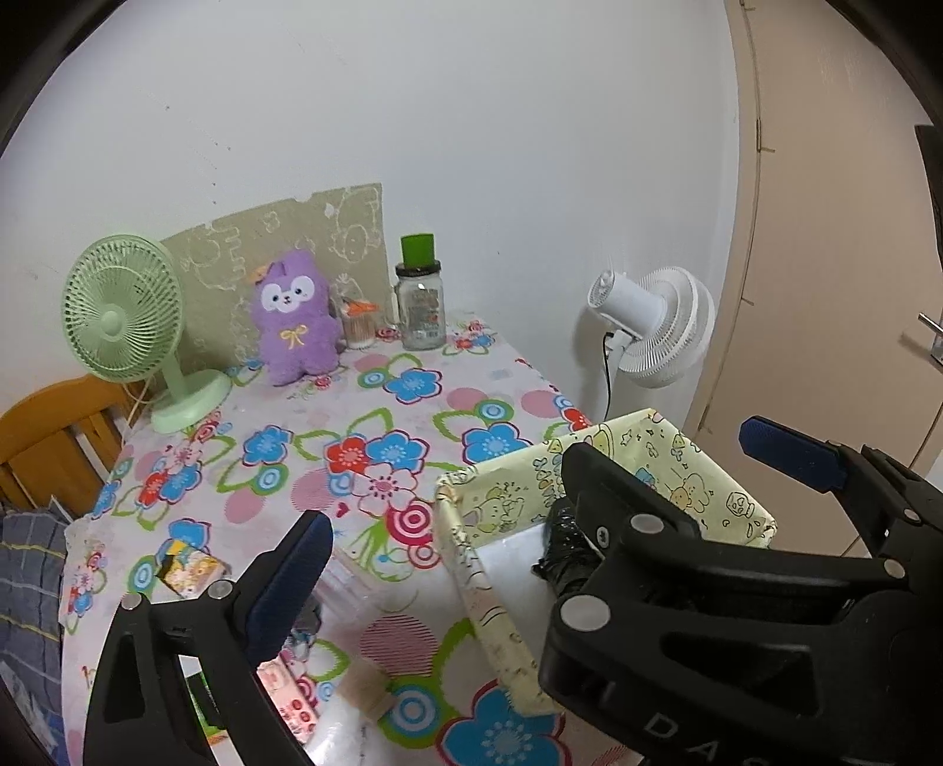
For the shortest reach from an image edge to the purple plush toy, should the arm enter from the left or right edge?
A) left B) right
A

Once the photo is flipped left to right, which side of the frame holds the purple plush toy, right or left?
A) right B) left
A

